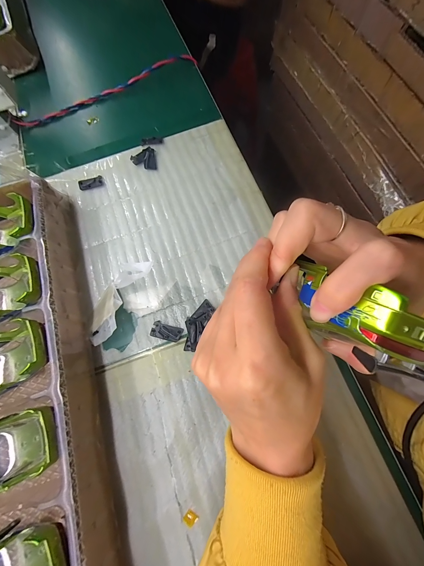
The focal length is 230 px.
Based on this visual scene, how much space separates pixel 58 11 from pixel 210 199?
0.76m

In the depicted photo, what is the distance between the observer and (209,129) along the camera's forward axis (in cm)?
34.0

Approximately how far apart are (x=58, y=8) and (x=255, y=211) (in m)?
0.80

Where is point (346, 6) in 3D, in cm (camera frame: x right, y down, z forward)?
(24.6, -50.4, 42.7)

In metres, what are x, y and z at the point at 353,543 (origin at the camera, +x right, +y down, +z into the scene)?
(0.117, 0.216, 0.194)

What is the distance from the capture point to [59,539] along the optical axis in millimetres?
179

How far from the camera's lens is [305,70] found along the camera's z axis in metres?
0.57

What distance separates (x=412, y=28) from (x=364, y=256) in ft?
1.63

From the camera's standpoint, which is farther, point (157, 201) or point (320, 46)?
point (320, 46)

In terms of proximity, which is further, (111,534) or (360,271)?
(111,534)

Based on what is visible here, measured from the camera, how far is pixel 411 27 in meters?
0.34

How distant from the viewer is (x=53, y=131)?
373 mm

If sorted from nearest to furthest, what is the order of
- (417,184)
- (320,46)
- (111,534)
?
(111,534) → (417,184) → (320,46)

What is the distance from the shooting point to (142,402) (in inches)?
9.68

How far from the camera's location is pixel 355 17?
1.374 feet

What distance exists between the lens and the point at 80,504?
7.22 inches

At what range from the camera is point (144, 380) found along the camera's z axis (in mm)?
252

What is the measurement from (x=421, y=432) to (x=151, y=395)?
0.25 metres

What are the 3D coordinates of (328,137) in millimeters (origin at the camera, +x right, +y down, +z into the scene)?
(281, -351, 565)

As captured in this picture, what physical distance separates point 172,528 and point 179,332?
174 millimetres

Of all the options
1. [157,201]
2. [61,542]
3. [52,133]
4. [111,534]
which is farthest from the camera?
[52,133]

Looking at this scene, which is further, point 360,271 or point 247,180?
point 247,180

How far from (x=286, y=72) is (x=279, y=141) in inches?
8.28
